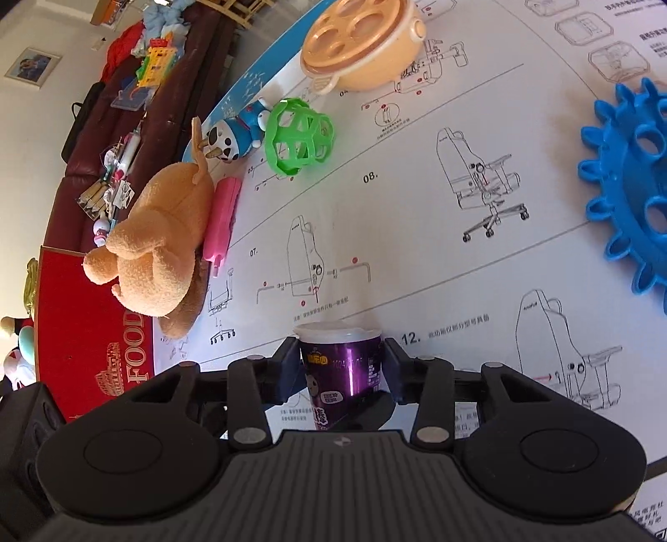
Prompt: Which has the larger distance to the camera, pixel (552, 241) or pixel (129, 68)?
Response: Pixel (129, 68).

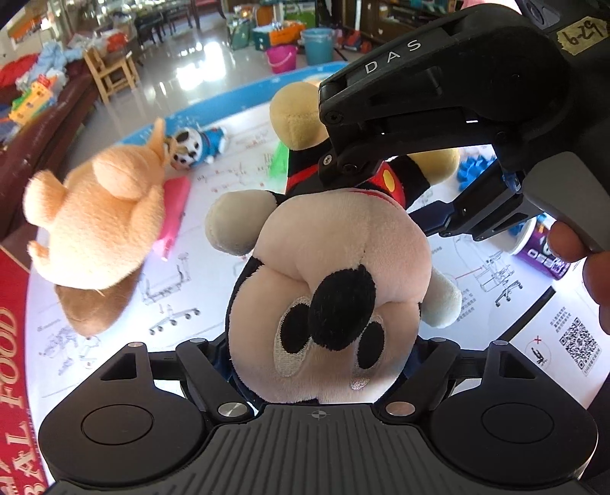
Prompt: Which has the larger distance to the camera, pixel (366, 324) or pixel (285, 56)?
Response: Pixel (285, 56).

